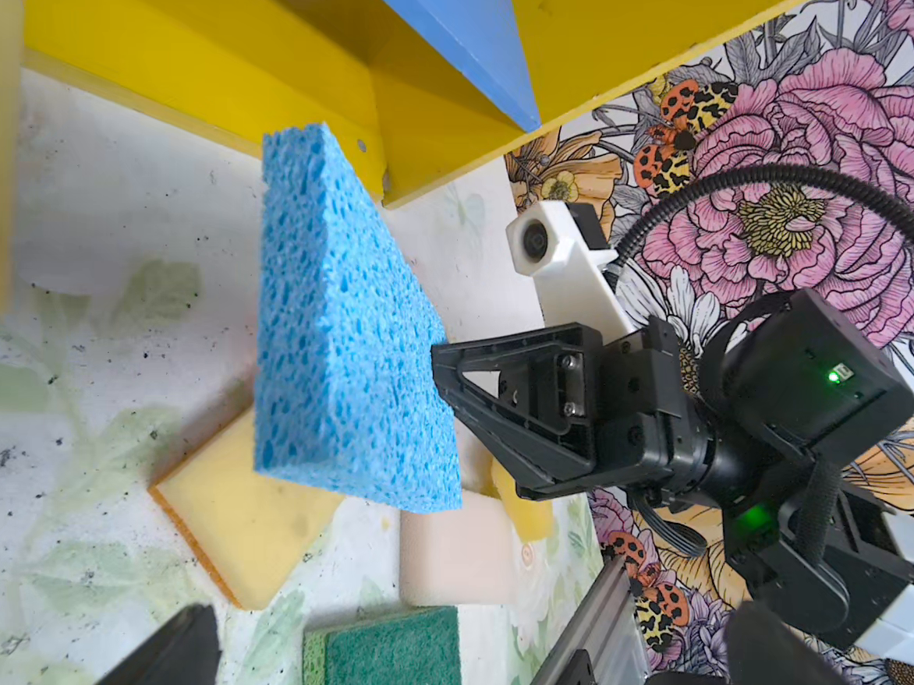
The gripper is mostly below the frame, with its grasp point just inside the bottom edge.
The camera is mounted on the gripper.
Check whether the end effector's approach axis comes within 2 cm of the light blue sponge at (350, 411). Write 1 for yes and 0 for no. 0
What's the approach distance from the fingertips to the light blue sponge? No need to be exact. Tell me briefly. 3 cm or so.
